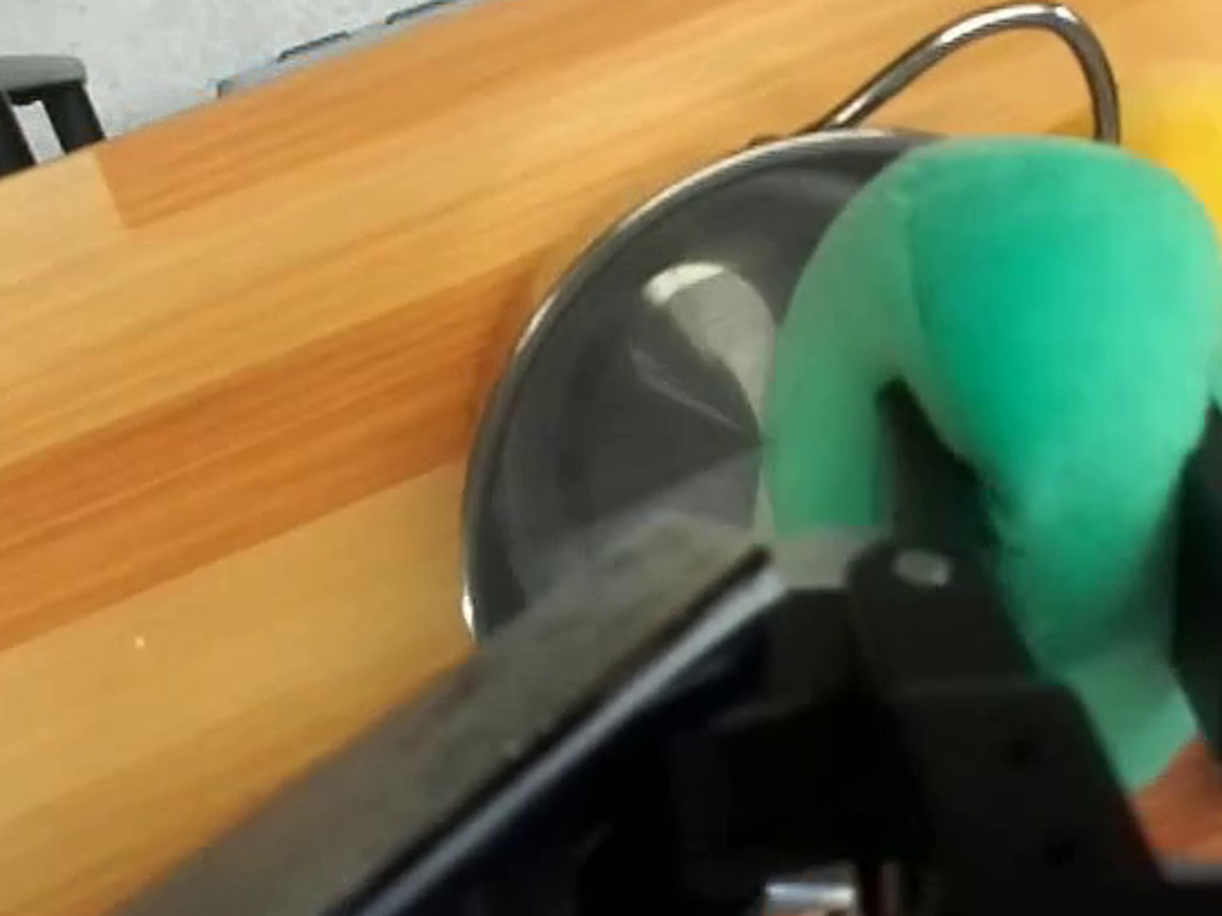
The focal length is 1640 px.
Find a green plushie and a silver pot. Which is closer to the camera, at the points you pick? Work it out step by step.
Green plushie: pixel (1015, 280), depth ≈ 16.4 cm
Silver pot: pixel (617, 436), depth ≈ 29.8 cm
Depths: 16.4 < 29.8
Answer: green plushie
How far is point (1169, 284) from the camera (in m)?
0.17
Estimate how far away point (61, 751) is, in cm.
29.5
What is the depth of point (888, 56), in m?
0.32
